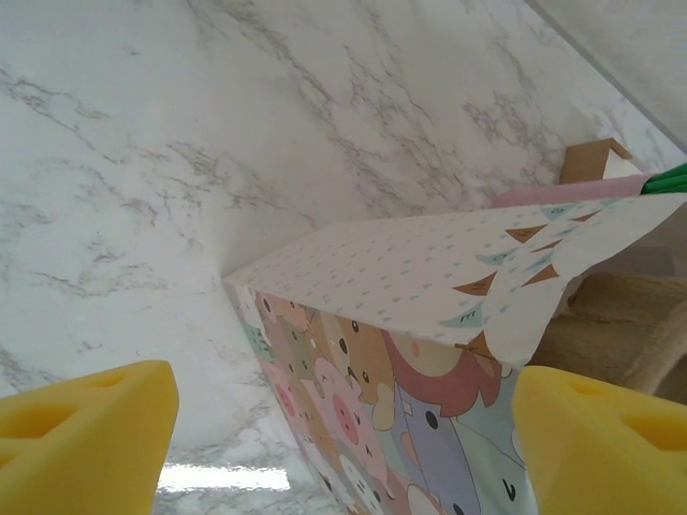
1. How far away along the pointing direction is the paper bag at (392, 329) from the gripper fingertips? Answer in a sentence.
The along-axis distance from the fingertips to the paper bag at (392, 329) works out to 4.6 centimeters.
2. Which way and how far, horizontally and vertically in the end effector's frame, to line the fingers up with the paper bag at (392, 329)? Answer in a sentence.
The sideways and vertical offset from the gripper's axis to the paper bag at (392, 329) is 1.6 centimeters to the right and 2.0 centimeters down.
